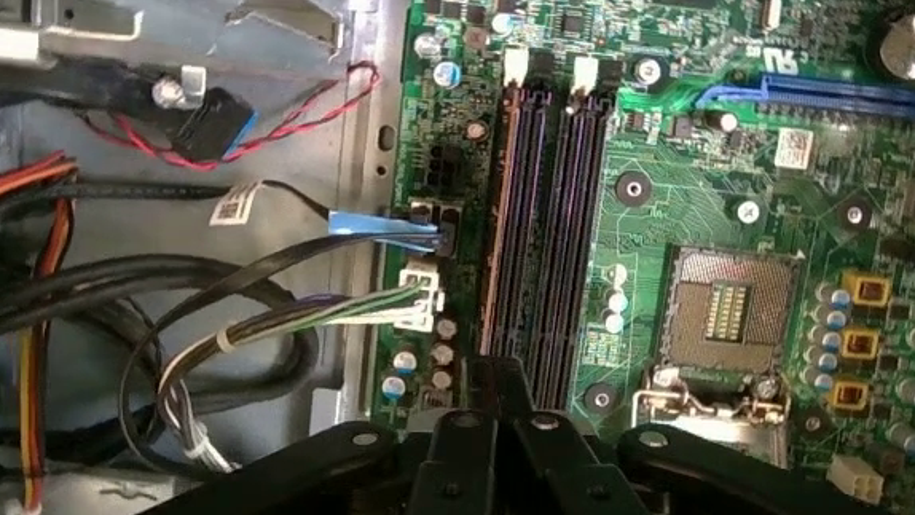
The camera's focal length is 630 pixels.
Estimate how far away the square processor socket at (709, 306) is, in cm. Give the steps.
Real size ≈ 4.2 cm
Endpoints: (667, 301), (787, 318)
Size in the image = √((787 - 667)² + (318 - 301)²) = 121 px
Distance from the camera = focal length × real size / size in the image = 630 × 4.2 / 121 = 21.9 cm
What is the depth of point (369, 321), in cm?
17.8
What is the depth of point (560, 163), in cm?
20.4
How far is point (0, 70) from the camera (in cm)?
12.4
